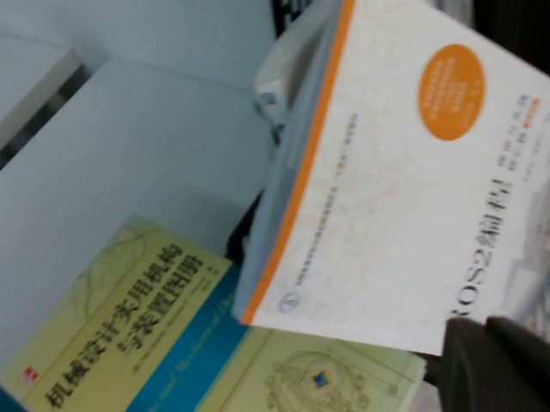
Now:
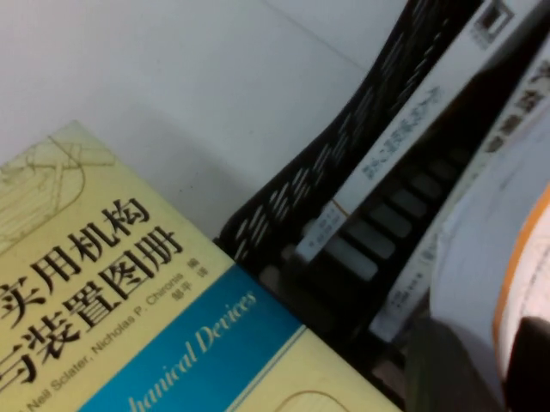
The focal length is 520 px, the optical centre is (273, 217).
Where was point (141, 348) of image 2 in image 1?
[190, 319]
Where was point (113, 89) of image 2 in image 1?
[169, 183]
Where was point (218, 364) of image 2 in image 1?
[232, 317]
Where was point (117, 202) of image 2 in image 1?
[164, 248]
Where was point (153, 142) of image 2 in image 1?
[200, 208]
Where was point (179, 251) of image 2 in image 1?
[201, 264]
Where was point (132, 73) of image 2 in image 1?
[179, 168]
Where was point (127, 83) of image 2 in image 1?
[177, 176]
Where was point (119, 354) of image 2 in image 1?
[179, 325]
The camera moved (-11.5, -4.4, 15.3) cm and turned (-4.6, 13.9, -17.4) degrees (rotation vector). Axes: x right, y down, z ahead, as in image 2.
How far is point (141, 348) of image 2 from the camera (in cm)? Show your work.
In image 1: (190, 319)
Lens distortion: small
Corrected for the turn = (190, 319) rotated by (4.6, -13.9, 17.4) degrees = (33, 232)
Parallax in y = 232 - 348 = -116 px
Pixels from centre = 232 - 217 = 15 px
Depth = (focal length × move down - pixels from centre × move ahead) / parallax = (520 × (-4.4) - 15 × 15.3) / (-116) = (-2288 - 229.5) / (-116) = -2517.5 / (-116) = 21.7 cm
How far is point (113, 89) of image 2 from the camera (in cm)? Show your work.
In image 1: (169, 183)
Lens distortion: small
Corrected for the turn = (169, 183) rotated by (4.6, -13.9, 17.4) degrees = (52, 84)
Parallax in x = 52 - 113 = -61 px
Pixels from centre = 52 - 273 = -221 px
Depth = (focal length × move right - pixels from centre × move ahead) / parallax = (520 × (-11.5) - (-221) × 15.3) / (-61) = (-5980 - (-3381.3)) / (-61) = -2598.7 / (-61) = 42.6 cm
